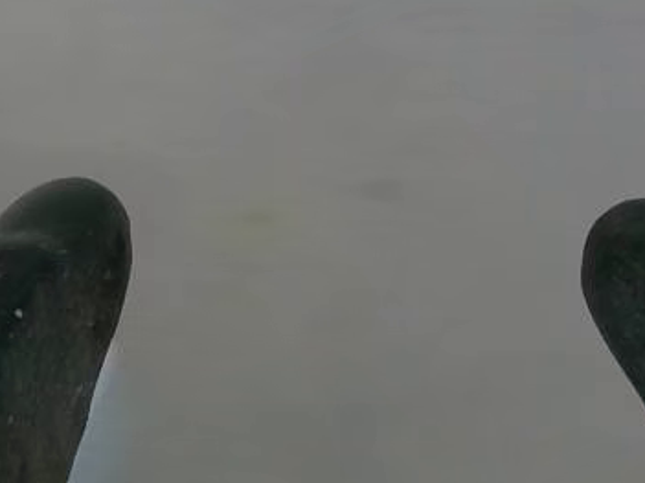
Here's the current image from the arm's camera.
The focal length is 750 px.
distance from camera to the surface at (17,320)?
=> Approximately 0.068 metres.
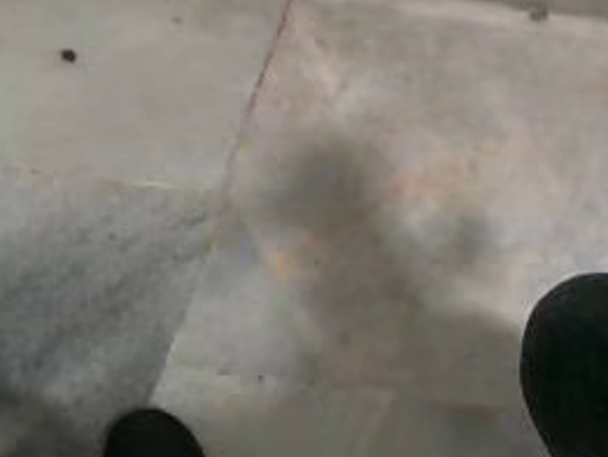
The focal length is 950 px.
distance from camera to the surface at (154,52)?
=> Approximately 0.675 metres.
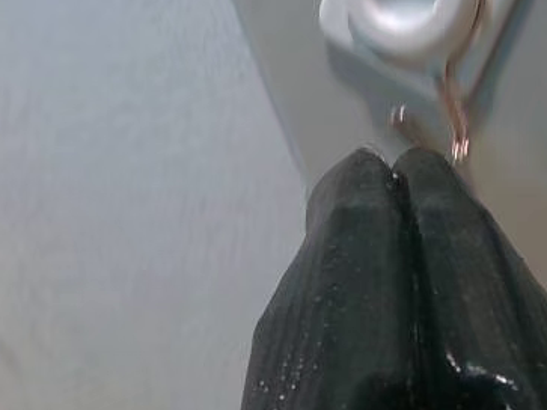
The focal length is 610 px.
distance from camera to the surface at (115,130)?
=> Approximately 0.231 metres.
